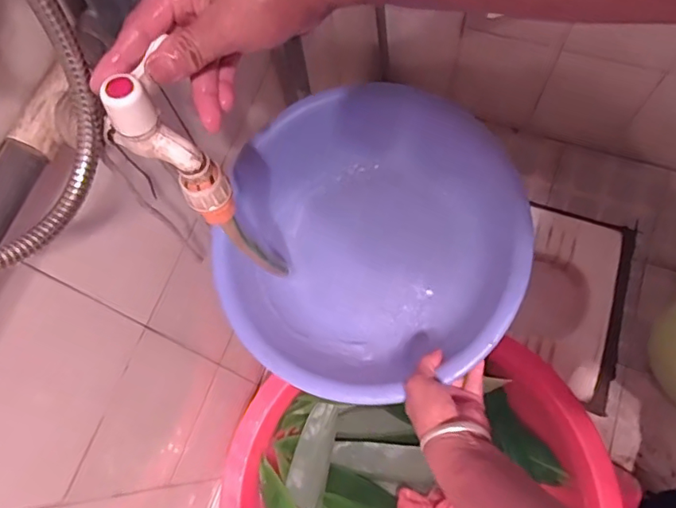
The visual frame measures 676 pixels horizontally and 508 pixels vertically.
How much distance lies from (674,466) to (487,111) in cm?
86.2

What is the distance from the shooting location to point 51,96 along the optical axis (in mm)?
347

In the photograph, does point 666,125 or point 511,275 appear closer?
point 511,275

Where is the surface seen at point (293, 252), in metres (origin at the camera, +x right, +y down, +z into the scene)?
(-0.056, -0.003, 0.677)

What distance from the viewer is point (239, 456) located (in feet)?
3.229

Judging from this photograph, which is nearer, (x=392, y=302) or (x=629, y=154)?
(x=392, y=302)

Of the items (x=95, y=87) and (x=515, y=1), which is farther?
(x=95, y=87)

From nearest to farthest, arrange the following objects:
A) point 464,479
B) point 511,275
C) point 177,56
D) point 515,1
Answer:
point 515,1 < point 177,56 < point 464,479 < point 511,275

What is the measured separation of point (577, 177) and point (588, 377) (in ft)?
1.516

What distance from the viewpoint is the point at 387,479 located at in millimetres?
1035

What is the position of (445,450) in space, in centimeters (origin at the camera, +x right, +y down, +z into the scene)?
(9.1, 16.6, 45.1)

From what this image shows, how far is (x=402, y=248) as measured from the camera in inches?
26.49

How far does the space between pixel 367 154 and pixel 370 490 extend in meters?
0.683

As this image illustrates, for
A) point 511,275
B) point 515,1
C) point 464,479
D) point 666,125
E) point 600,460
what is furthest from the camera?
point 666,125

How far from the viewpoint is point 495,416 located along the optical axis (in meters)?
1.036

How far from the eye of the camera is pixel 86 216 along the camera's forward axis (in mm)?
456

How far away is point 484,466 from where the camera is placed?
415mm

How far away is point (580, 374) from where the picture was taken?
1130 mm

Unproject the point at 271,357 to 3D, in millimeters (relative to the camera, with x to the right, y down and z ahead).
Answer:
(-70, 110, 563)

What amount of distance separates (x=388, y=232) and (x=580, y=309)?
71.4 centimetres

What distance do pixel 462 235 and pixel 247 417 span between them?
0.582 metres

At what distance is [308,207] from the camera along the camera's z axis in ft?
2.225

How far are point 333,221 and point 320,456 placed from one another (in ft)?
1.825
